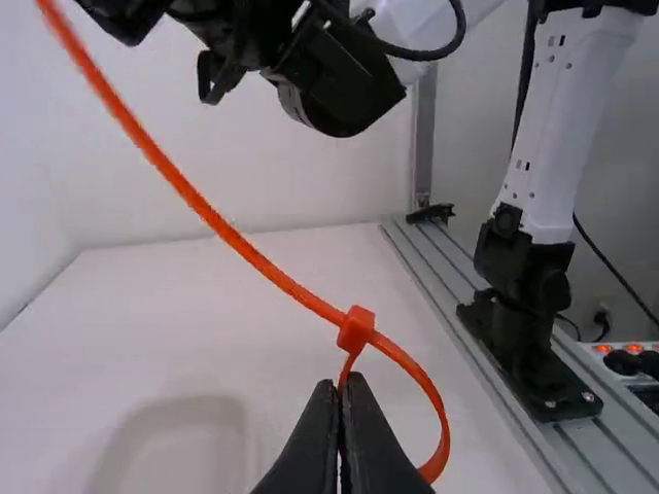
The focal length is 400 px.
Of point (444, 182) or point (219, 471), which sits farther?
point (444, 182)

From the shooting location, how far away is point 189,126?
2.756ft

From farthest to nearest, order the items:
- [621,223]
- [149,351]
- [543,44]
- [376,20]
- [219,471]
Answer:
[621,223] > [149,351] > [219,471] > [543,44] > [376,20]

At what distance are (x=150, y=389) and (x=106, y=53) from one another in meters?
0.648

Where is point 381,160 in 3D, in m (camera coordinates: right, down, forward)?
(0.099, -0.210, 0.928)

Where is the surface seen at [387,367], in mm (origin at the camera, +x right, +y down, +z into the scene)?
(62, 147, 506)

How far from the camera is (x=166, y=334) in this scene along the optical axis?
1.938ft

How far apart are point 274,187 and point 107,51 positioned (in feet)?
1.346

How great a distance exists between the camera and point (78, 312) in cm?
66.0

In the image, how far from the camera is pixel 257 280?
734mm

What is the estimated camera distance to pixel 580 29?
315mm

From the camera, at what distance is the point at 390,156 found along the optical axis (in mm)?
927

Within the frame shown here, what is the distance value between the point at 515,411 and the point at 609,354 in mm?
221

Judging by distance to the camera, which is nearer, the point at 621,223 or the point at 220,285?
the point at 220,285

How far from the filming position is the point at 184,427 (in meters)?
0.424

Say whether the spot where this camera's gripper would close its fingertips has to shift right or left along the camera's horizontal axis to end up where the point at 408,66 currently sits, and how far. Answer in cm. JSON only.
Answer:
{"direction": "right", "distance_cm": 4.5}

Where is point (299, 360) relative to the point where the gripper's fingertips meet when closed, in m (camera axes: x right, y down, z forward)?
(-0.052, 0.109, 0.432)

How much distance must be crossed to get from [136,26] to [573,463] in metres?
0.450

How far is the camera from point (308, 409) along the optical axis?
0.075 m

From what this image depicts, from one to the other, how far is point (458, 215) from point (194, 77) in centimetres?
68.1

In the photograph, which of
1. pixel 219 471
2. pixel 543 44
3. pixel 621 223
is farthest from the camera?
pixel 621 223

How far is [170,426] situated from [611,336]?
1.323 metres

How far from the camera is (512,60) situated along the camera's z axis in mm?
863

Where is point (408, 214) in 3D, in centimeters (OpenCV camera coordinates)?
(15.0, -7.8, 86.7)

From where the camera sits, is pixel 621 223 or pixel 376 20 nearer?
pixel 376 20

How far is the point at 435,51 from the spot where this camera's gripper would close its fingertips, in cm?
24.6

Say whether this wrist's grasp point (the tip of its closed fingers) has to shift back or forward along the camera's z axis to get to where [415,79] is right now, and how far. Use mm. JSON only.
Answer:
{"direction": "forward", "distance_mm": 179}
